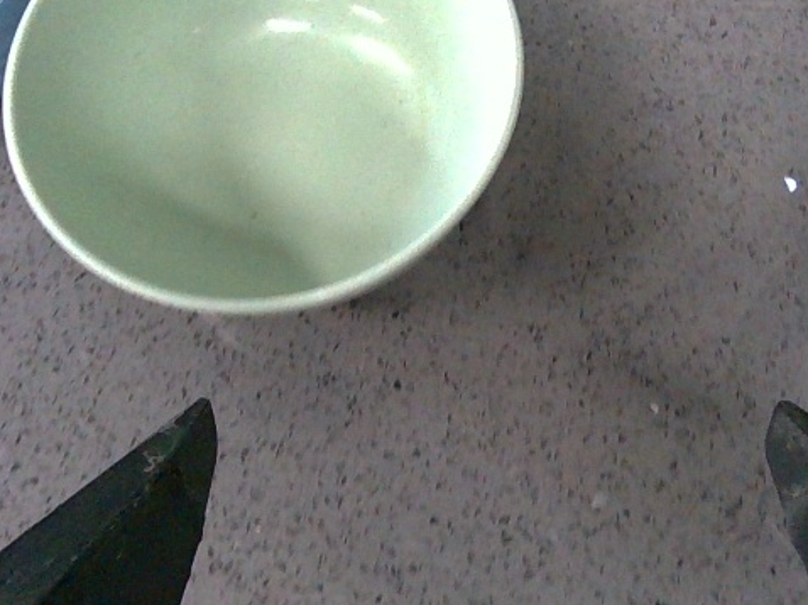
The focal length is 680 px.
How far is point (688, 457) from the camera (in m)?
0.193
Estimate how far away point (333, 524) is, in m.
0.190
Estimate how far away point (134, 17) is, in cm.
19.8
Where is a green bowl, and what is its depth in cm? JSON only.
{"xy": [261, 76], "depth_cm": 23.0}
